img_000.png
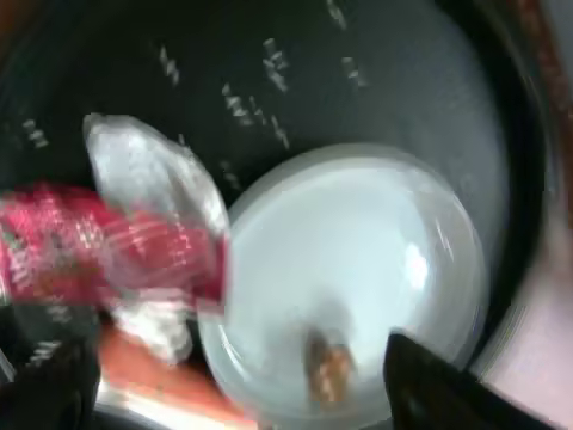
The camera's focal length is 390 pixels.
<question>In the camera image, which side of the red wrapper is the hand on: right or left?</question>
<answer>Right.</answer>
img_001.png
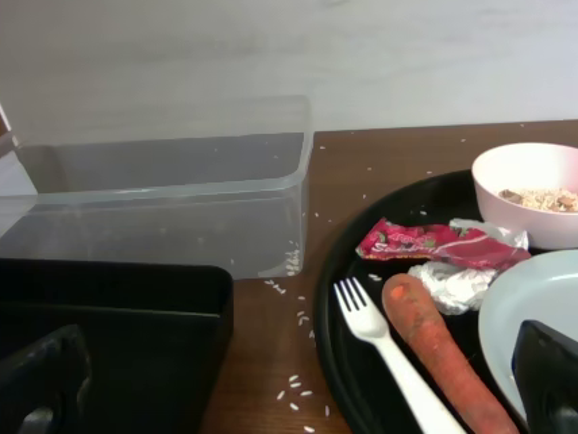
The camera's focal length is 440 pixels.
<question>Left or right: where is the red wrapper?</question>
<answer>Right.</answer>
